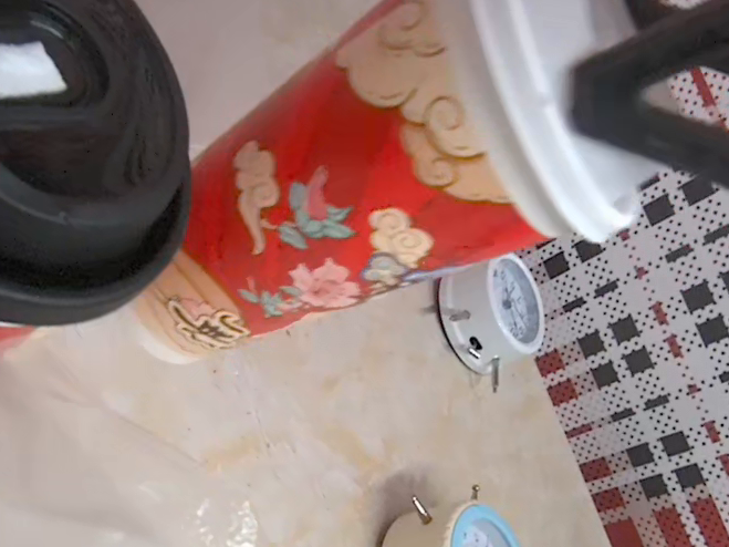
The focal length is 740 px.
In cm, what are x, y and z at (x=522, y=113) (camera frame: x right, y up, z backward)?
(3.6, 3.3, -18.4)

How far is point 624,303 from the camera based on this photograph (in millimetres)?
716

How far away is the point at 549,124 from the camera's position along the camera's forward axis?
183 mm

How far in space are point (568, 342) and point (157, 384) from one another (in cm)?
49.2

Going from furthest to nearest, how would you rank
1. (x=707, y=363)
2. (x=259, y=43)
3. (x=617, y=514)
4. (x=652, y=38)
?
1. (x=617, y=514)
2. (x=707, y=363)
3. (x=259, y=43)
4. (x=652, y=38)

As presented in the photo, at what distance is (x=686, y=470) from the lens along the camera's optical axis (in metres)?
0.69

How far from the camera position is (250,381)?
406mm

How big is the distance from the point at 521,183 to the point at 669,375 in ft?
1.87

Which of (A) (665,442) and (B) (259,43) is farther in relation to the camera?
(A) (665,442)

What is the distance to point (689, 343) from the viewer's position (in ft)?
2.25

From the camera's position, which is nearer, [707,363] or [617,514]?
[707,363]

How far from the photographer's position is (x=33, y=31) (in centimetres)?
15.1

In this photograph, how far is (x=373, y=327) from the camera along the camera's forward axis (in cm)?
51.8

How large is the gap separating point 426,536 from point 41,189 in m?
0.33

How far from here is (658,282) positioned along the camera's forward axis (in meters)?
0.70

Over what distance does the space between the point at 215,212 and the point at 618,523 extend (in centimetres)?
61.1

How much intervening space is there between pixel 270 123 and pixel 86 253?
0.382 feet

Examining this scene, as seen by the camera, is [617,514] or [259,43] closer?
[259,43]

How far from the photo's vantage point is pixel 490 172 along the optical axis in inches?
7.71

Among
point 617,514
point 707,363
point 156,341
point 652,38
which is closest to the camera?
point 652,38

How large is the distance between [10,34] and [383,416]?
37.0cm

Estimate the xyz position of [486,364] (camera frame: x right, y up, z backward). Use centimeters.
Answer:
(9.4, -7.1, -59.4)

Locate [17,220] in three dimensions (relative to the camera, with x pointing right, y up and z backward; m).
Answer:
(-0.061, 0.008, -0.129)
